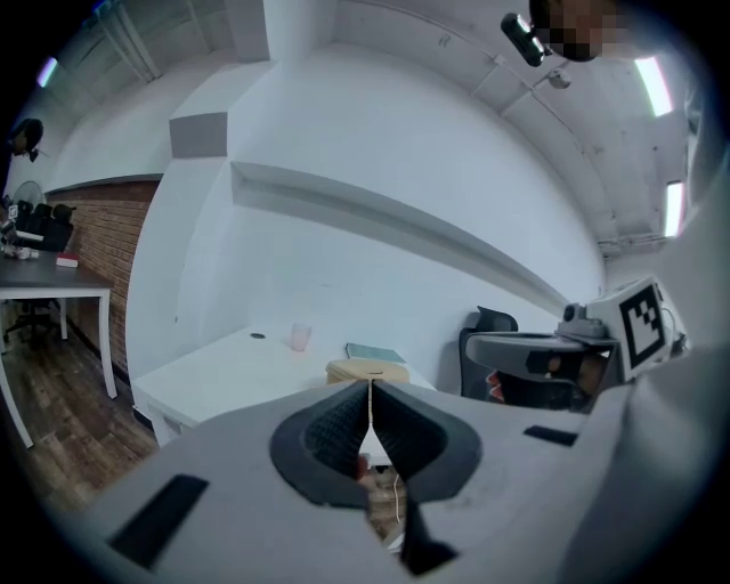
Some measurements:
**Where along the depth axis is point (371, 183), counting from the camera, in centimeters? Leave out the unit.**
68.8

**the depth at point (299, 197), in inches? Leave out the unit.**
30.4

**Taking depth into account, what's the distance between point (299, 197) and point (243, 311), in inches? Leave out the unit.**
24.6

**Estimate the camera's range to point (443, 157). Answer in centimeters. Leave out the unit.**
77.7

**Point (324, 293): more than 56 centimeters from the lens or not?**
yes

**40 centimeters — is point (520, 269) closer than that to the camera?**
no

